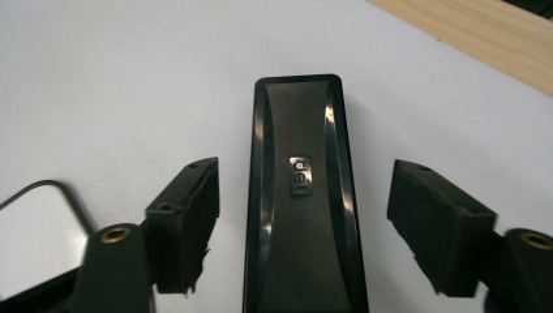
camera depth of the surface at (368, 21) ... 21.4 cm
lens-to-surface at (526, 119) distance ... 16.5 cm
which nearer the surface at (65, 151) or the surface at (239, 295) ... the surface at (239, 295)
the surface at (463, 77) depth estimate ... 18.2 cm
